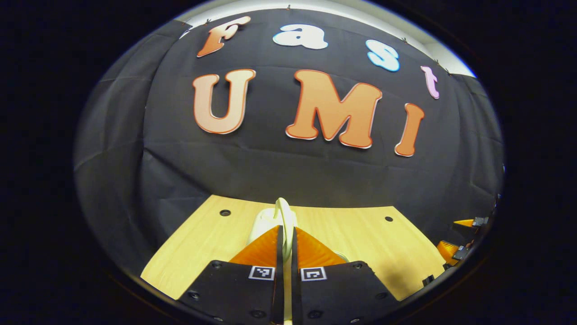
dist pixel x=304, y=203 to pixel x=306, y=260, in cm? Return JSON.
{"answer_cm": 70.3}

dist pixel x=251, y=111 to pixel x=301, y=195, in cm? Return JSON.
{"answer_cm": 51.6}

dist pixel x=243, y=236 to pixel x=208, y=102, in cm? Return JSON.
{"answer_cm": 67.0}

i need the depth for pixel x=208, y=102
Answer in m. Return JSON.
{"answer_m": 0.521}

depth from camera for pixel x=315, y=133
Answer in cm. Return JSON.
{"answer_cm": 56.8}

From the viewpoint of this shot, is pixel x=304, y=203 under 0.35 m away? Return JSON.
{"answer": false}

